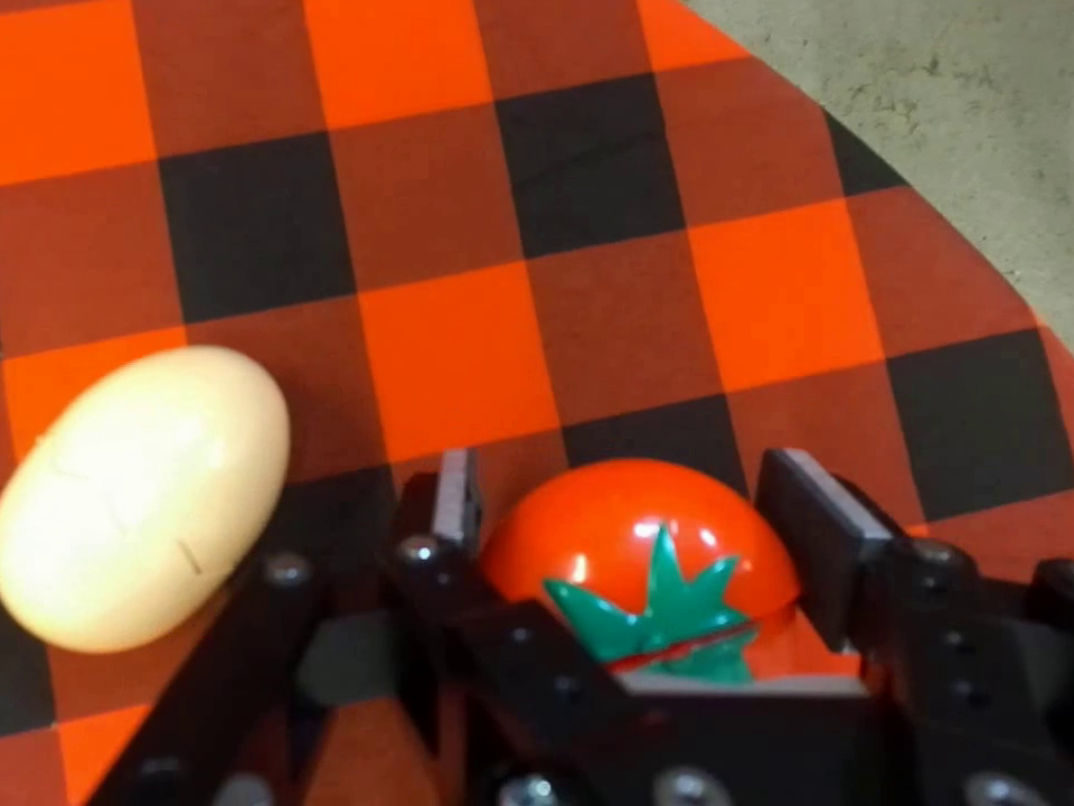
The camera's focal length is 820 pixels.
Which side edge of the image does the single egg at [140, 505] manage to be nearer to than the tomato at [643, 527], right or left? left
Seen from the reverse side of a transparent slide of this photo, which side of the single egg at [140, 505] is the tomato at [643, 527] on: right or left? left
